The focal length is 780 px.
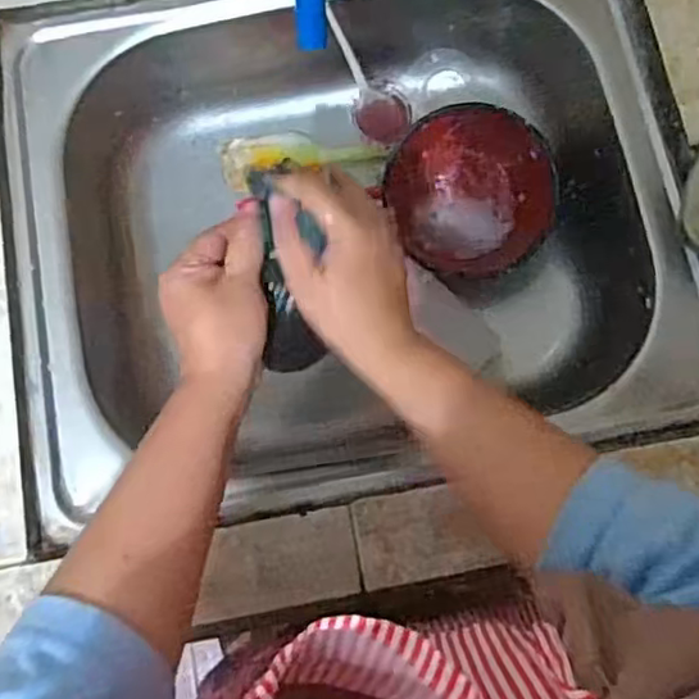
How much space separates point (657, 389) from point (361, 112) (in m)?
0.336

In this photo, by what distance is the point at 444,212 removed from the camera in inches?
26.86

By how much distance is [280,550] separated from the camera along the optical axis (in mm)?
522

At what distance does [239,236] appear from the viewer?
1.525 ft

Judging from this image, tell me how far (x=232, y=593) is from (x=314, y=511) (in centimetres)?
7.0

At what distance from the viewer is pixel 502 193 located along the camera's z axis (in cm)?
67.8

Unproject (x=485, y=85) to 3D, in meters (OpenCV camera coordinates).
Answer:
(0.122, -0.243, 0.672)

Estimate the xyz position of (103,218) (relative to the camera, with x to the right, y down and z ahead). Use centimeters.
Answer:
(-20.4, -11.4, 63.1)

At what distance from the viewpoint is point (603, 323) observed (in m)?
0.615

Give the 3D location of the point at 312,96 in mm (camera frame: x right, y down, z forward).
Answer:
(-35, -237, 685)

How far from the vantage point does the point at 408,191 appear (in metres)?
0.673

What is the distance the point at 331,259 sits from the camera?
1.464ft

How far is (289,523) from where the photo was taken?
52.5cm

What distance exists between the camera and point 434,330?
0.642 metres
